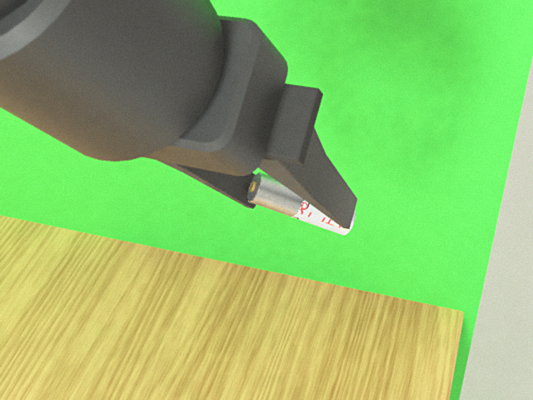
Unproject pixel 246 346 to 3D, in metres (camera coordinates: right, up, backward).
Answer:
(-0.016, -0.111, -0.657)

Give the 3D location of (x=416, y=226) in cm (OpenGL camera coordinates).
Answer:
(11.1, -1.9, -63.8)

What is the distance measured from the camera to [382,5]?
1.747ft

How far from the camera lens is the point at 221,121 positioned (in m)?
0.242

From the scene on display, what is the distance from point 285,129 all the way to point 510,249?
1.477 m

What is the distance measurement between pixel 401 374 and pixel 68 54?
1.614 ft

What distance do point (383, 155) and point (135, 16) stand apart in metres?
0.420

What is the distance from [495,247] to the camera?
166.6cm

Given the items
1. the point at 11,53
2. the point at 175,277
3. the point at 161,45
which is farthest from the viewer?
the point at 175,277

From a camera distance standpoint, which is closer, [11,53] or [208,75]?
[11,53]

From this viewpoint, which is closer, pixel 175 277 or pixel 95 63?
pixel 95 63

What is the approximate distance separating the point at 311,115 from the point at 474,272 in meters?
0.419

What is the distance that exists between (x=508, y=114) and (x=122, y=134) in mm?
382

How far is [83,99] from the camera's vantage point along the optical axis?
0.208 m

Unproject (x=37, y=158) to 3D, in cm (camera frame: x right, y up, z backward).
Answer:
(-19.0, 3.4, -71.3)

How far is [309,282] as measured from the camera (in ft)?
2.315

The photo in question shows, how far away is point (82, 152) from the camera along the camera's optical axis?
0.801ft

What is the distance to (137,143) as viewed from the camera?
23.6 centimetres

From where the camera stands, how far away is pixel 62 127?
22.1cm

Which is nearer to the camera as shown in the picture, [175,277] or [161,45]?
[161,45]

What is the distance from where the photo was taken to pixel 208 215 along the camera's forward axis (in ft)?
2.283

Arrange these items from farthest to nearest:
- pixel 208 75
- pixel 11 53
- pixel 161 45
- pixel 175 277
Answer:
pixel 175 277 > pixel 208 75 > pixel 161 45 > pixel 11 53

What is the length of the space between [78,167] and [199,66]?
1.616 ft
